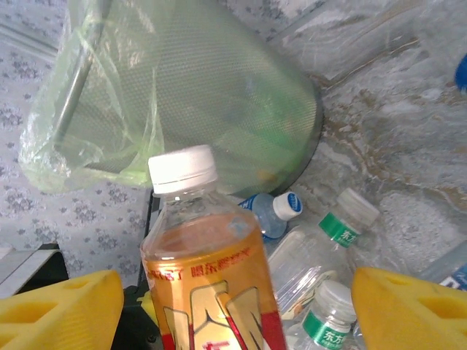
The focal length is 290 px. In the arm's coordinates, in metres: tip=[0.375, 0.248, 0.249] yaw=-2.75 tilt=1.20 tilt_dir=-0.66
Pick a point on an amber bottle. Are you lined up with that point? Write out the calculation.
Amber bottle: pixel (204, 284)
Going straight down, the gripper lands: right of the image
Gap right in the image ≈ -0.024 m
Gap up in the image ≈ 0.002 m
Image right, in the arm's axes = (cos(yaw), sin(yaw)) = (cos(-2.75), sin(-2.75)) = (-0.924, -0.382)
Image up, in the arm's axes = (-sin(yaw), cos(yaw)) = (0.382, -0.924)
Move = gap right × image right + gap up × image up = -0.024 × (-0.924, -0.382) + 0.002 × (0.382, -0.924) = (0.023, 0.007) m
Target = tip + move = (0.375, 0.248) + (0.023, 0.007) = (0.398, 0.255) m
Length of the move = √(0.023² + 0.007²) = 0.024 m
Lined up (within 0.02 m)? 0.024 ≥ 0.02, so no
